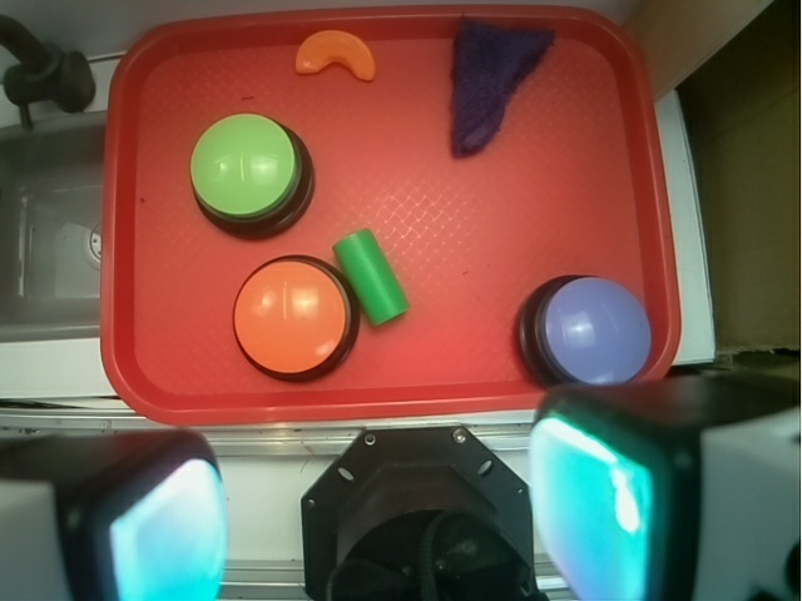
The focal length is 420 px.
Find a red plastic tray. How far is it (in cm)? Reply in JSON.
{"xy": [603, 188], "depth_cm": 30.8}
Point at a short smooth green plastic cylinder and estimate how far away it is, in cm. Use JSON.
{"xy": [374, 274], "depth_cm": 27.4}
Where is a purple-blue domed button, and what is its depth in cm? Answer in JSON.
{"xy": [589, 329], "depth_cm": 25.9}
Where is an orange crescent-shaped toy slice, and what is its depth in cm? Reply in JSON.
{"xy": [335, 54], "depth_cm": 31.0}
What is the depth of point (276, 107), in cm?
31.4
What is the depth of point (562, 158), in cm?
31.0
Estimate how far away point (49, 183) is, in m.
0.311
